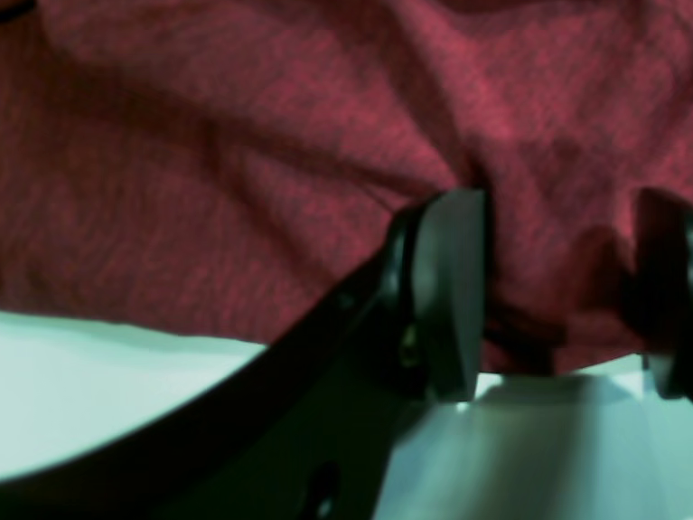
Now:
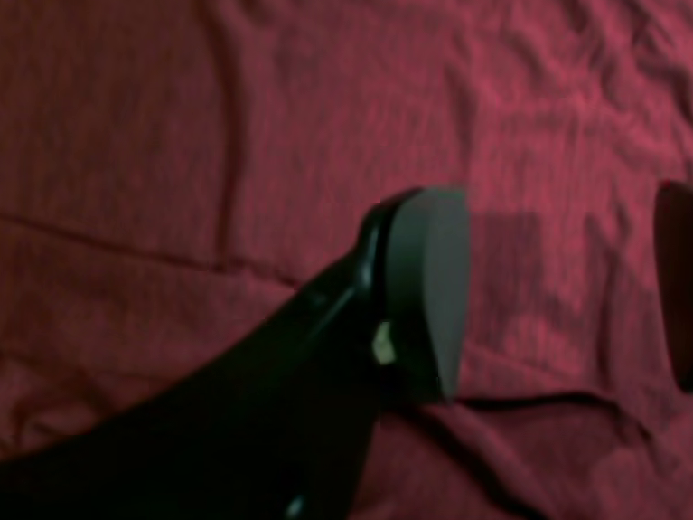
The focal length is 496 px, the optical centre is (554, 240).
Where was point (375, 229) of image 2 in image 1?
on the gripper
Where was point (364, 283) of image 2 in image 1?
on the gripper
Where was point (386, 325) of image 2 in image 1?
on the gripper
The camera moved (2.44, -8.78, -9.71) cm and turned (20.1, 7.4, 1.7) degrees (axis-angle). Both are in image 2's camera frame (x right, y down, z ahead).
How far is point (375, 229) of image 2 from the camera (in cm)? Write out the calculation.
In image 1: it moves with the camera, so can't triangulate
Estimated depth ≈ 8.6 cm
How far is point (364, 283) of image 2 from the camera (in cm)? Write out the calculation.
In image 1: it moves with the camera, so can't triangulate
Estimated depth ≈ 8.1 cm
